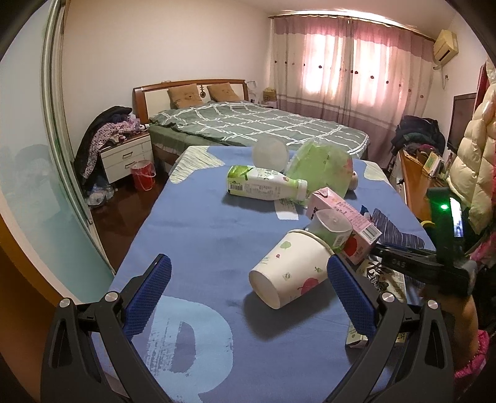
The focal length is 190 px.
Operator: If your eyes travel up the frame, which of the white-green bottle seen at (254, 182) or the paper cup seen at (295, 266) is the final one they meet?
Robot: the white-green bottle
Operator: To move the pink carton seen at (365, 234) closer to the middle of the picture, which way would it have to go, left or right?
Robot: left
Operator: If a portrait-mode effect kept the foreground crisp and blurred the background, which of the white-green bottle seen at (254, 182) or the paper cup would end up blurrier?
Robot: the white-green bottle
